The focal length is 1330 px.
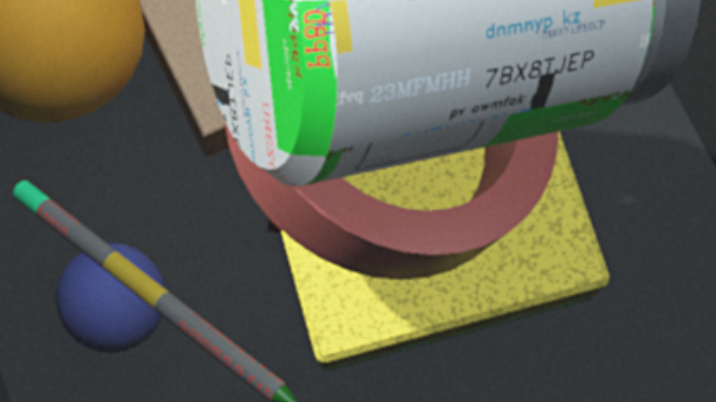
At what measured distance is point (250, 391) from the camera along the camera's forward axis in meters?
0.499

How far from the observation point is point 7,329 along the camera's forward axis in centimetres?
49.8

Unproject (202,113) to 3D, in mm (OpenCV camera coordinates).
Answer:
(-59, -33, 500)

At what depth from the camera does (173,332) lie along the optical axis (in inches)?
19.80

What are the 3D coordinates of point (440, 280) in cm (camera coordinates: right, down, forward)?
(2.7, 2.6, 44.3)

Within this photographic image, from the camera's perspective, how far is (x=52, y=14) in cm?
45.6

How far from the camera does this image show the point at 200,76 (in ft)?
1.656

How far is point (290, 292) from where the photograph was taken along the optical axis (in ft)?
1.678

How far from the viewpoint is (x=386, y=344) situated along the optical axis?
440 millimetres

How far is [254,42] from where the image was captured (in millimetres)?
345

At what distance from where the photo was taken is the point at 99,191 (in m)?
0.516
